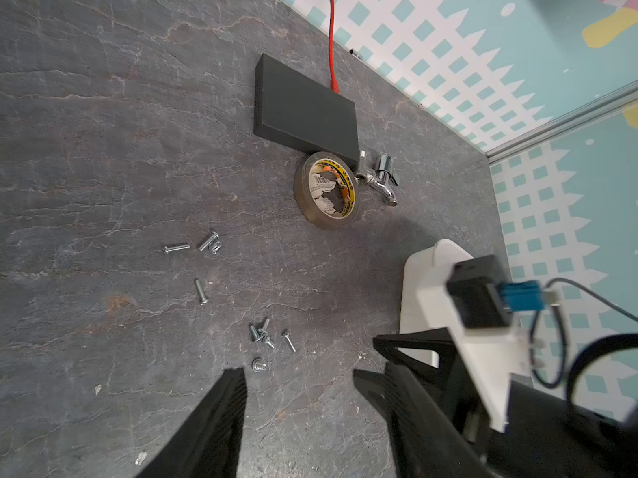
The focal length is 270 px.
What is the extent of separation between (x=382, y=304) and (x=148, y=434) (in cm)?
29.6

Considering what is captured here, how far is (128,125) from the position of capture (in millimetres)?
249

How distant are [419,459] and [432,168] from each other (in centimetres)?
58.8

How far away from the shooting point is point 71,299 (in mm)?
200

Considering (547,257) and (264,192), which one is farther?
(547,257)

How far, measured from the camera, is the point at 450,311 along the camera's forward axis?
16.8 centimetres

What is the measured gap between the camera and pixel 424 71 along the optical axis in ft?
1.949

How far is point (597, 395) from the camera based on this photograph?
0.596m

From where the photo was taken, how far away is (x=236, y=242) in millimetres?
287

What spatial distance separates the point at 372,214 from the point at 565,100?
62.9cm

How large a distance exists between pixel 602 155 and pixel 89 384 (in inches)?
39.14

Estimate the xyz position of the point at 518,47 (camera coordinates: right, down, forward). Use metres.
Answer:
(0.397, -0.360, 0.544)

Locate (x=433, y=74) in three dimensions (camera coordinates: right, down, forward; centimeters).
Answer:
(25.3, -34.2, 60.0)

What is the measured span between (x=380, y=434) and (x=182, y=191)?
352mm

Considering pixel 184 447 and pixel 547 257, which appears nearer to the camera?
pixel 184 447

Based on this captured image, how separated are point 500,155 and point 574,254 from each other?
0.317 m

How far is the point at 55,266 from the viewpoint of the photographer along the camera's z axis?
19.9 cm

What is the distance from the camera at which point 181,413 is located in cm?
22.6

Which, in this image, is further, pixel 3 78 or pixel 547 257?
pixel 547 257

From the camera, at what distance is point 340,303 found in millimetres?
351

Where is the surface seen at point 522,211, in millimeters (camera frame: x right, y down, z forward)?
(557, -72, 764)

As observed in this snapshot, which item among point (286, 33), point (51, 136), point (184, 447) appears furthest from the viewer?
point (286, 33)

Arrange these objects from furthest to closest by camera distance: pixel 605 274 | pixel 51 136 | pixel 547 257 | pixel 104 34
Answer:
pixel 547 257 → pixel 605 274 → pixel 104 34 → pixel 51 136
